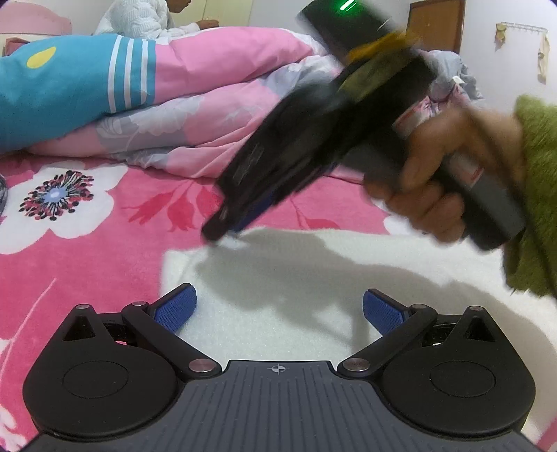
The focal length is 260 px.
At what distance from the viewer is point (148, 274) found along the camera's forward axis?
0.193m

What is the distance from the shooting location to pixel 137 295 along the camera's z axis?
171 mm

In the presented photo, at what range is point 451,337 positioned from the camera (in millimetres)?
65

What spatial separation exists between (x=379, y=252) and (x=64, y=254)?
11.91 inches

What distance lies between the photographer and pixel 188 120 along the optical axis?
34.4 centimetres

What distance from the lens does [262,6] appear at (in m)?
1.657

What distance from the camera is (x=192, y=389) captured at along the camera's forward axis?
51 millimetres

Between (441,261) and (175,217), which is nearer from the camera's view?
(441,261)

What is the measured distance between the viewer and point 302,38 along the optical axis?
487mm

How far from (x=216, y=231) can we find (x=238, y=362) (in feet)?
0.368

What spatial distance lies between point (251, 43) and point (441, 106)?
499mm

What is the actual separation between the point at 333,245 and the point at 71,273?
23.6 cm

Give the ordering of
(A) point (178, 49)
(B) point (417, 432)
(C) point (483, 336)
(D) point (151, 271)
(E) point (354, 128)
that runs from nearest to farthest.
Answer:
(B) point (417, 432) → (C) point (483, 336) → (E) point (354, 128) → (D) point (151, 271) → (A) point (178, 49)

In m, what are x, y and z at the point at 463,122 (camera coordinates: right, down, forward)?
(0.094, -0.055, 0.101)

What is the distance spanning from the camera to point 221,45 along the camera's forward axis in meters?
0.366

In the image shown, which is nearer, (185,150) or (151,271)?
(151,271)

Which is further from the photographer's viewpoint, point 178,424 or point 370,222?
point 370,222

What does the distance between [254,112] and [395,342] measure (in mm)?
370

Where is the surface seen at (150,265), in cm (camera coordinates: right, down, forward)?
(-11.0, 3.0, 20.4)

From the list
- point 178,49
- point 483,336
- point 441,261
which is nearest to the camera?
point 483,336

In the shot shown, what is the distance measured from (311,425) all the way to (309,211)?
12.52 inches

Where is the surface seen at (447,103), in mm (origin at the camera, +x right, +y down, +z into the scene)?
(442, -333, 524)

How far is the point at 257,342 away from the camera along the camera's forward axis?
128 millimetres
